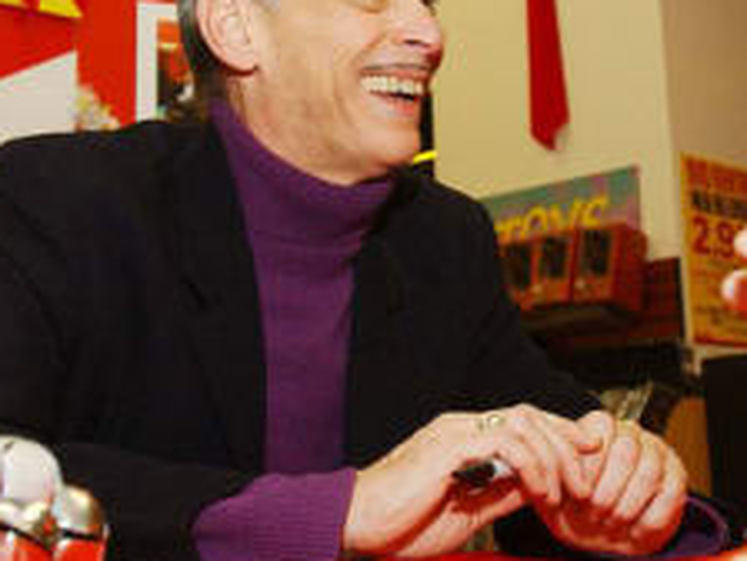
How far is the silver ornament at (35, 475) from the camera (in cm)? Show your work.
Endpoints: (24, 438), (24, 502)
Actual size ~ 2.7 cm
Size in the image = 502 - 438 = 64 px
Focal length ~ 1410 px
Depth = focal length * actual size / size in the image = 1410 * 2.7 / 64 = 59.5 cm
